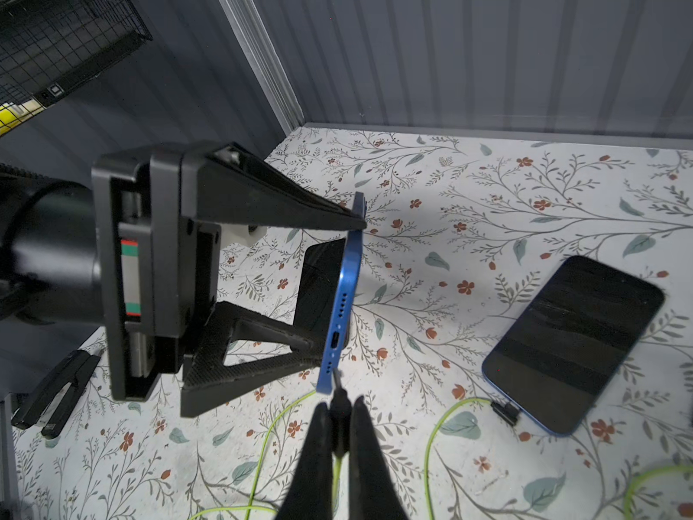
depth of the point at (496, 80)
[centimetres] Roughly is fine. It's roughly 41 cm from the lens.
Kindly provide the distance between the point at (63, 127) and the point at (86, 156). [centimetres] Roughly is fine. ~5 cm
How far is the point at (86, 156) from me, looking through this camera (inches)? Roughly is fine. That's 19 in.
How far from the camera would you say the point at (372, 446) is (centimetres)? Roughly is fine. 7 cm or so.
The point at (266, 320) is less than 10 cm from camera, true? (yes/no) no
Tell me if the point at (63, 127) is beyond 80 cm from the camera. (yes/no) no
